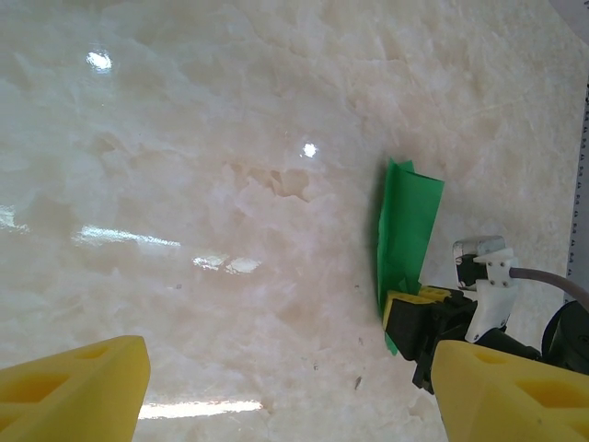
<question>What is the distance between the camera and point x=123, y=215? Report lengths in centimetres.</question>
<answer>About 25cm.</answer>
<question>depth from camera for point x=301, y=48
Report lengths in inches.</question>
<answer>Estimated at 13in.</answer>
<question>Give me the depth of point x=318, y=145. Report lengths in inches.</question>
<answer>It's roughly 13in from the lens.</answer>
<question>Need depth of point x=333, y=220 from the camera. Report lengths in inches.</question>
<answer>The camera is 14in from point x=333, y=220.</answer>
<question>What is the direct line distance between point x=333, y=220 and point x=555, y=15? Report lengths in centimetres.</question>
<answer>About 58cm.</answer>
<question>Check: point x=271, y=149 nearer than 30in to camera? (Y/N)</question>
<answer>Y.</answer>
